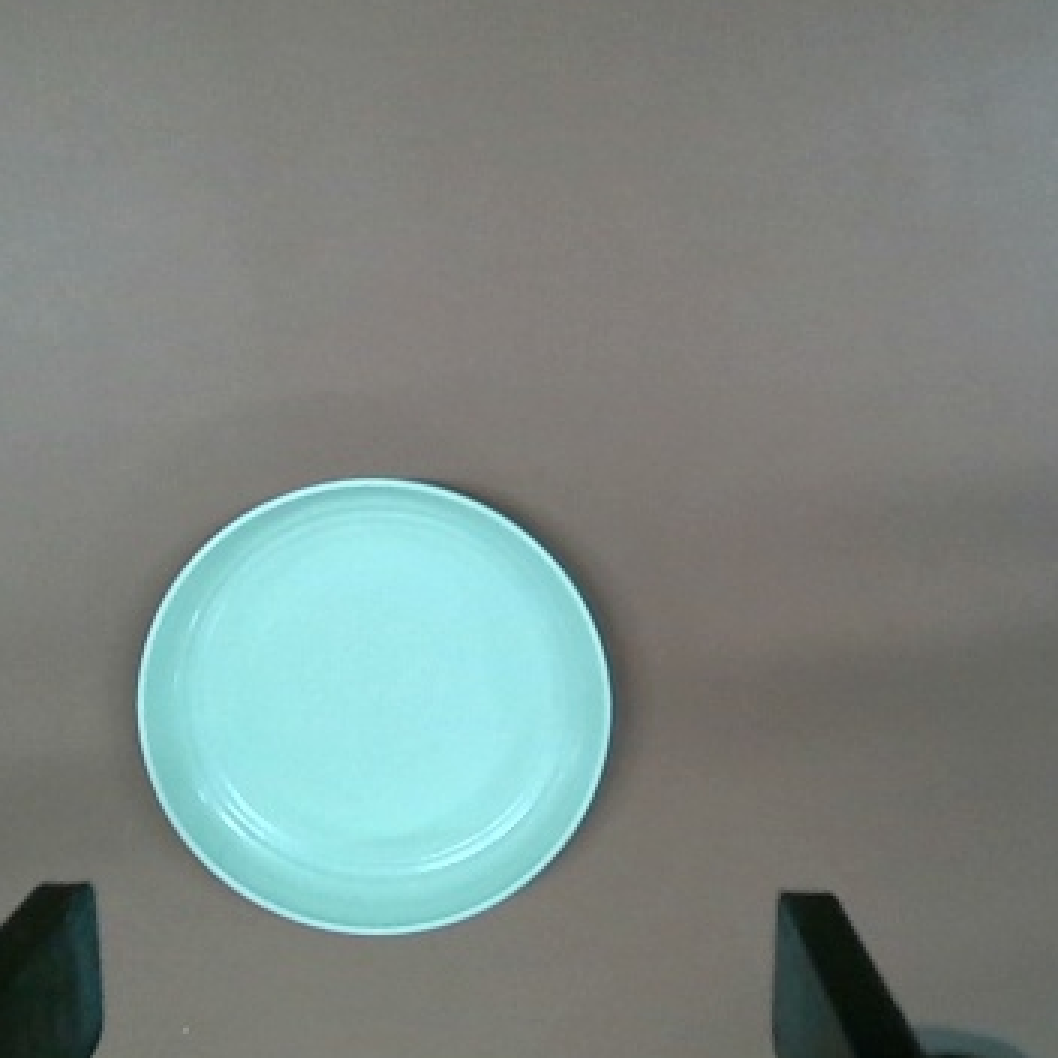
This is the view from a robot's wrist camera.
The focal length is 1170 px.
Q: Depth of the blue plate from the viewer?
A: 507mm
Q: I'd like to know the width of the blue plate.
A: 197mm
